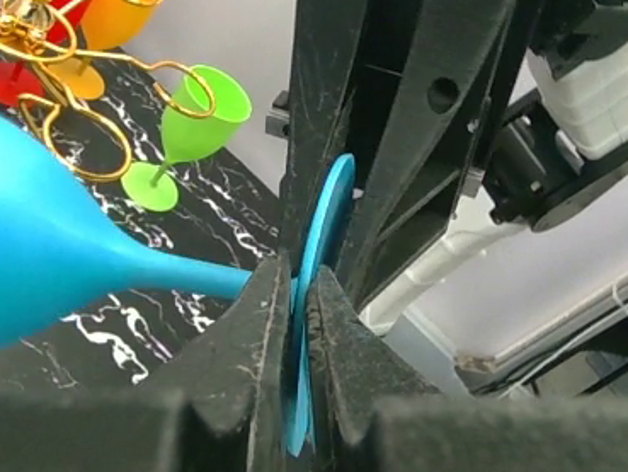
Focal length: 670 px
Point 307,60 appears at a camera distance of 18cm.
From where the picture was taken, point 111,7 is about 72cm away.
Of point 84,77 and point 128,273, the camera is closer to point 128,273.
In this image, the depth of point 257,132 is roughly 95cm.
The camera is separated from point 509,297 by 94cm.
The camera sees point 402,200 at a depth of 19cm.
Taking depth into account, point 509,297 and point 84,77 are 65cm apart.
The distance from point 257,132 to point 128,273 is 79cm.
